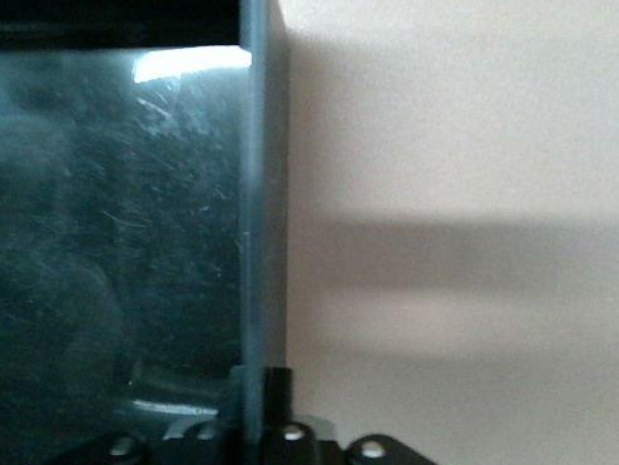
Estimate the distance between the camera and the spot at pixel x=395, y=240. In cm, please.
20.7 cm

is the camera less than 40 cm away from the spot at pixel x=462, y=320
yes

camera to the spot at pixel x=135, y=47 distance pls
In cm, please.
20.3 cm

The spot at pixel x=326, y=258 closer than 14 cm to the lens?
no

